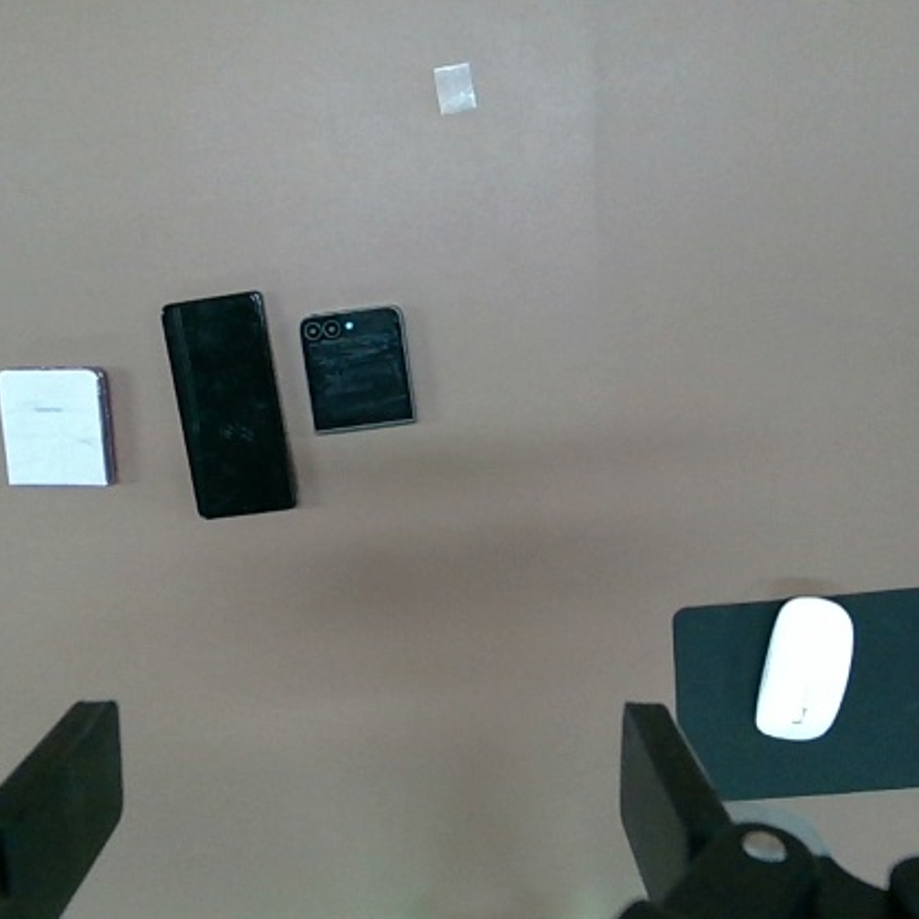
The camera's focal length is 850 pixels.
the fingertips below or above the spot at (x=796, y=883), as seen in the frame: Above.
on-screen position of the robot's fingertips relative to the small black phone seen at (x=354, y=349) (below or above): Below.
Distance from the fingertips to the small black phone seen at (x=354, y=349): 17.6 inches.
